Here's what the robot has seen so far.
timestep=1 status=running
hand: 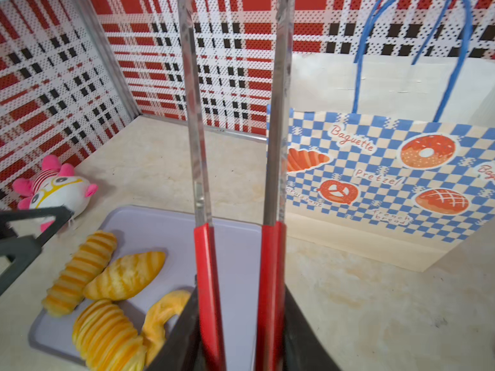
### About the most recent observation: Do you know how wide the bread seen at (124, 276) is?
6.9 cm

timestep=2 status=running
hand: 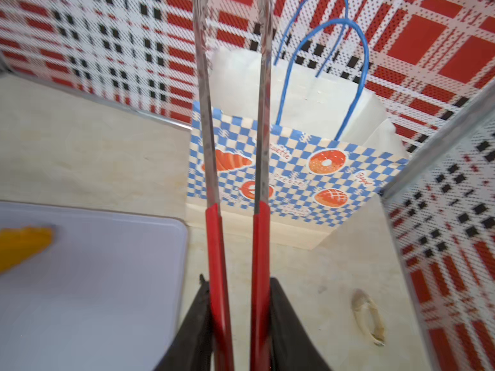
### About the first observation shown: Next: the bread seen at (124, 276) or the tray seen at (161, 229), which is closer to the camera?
the bread

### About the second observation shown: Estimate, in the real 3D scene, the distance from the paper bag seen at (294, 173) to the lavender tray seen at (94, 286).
35.1 cm

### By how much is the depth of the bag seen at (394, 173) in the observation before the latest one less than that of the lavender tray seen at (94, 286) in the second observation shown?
8.3 cm

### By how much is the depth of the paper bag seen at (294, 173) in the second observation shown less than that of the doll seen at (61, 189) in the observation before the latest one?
18.7 cm

